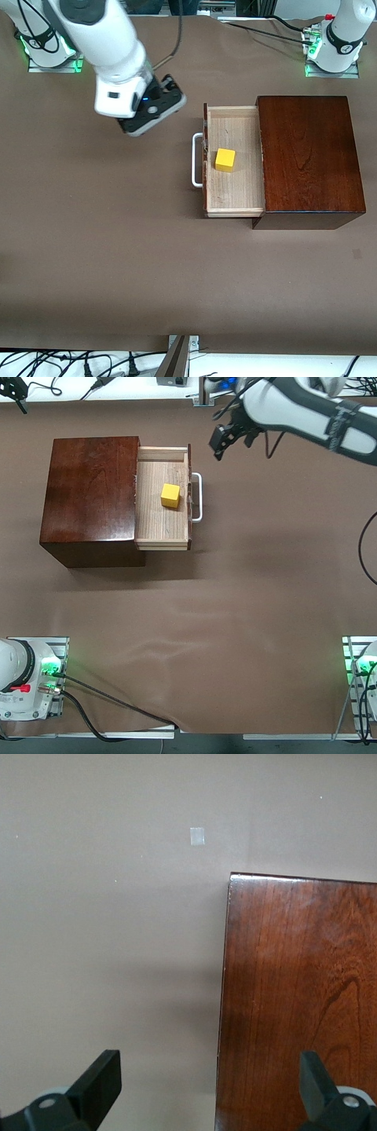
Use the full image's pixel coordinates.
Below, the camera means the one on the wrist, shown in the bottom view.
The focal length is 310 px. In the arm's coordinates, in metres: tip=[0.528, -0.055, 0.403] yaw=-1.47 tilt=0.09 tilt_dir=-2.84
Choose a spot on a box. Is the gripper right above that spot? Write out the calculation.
Box: pixel (322, 989)
Spot straight below the gripper: (220, 940)
Offset right in the picture ≈ 0.126 m
Offset up in the picture ≈ -0.030 m
Picture right, in the arm's axes = (cos(yaw), sin(yaw)) = (cos(-1.47), sin(-1.47)) = (0.101, -0.995)
Picture up, in the arm's axes = (-sin(yaw), cos(yaw)) = (0.995, 0.101)
Move = offset right × picture right + offset up × picture up = 0.126 × (0.101, -0.995) + (-0.030) × (0.995, 0.101) = (-0.017, -0.128) m
Target = tip + move = (0.528, -0.055) + (-0.017, -0.128) = (0.511, -0.183) m
Distance to move = √((-0.017)² + (-0.128)²) = 0.129 m
Lined up (within 0.02 m)? 0.129 ≥ 0.02, so no
